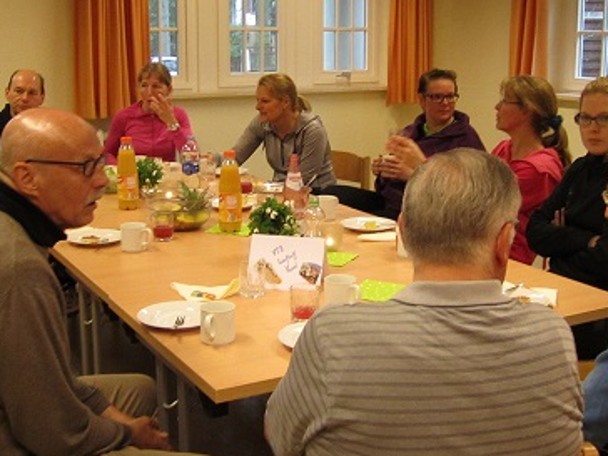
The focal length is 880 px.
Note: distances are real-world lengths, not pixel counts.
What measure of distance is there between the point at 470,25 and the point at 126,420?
19.3 feet

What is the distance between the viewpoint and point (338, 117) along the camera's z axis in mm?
7203

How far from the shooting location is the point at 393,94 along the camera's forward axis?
23.9ft

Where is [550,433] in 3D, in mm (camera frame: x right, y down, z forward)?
(384, 319, 1398)

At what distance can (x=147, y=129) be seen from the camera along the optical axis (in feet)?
16.8

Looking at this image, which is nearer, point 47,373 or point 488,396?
point 488,396

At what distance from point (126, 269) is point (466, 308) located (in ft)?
5.44

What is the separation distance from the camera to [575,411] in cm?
145

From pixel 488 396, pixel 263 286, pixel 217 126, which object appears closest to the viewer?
pixel 488 396

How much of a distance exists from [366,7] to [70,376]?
5908 mm

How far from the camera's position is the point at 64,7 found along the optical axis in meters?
5.96

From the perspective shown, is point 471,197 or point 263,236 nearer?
point 471,197

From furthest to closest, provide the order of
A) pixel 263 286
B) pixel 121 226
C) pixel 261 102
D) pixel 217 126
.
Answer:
pixel 217 126, pixel 261 102, pixel 121 226, pixel 263 286

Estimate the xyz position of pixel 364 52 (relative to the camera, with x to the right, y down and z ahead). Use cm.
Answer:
(51, -147, 734)

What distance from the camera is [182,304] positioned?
7.90 ft

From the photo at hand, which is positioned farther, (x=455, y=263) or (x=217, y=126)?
(x=217, y=126)

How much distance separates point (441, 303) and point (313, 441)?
30 cm

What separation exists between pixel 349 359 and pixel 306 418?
141 millimetres

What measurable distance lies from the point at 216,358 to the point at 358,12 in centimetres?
562

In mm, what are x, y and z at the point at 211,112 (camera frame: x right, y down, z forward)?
(-702, -873, 6629)

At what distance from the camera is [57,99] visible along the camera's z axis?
6054mm

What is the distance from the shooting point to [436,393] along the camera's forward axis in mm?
1338

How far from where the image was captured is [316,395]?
1.40 meters
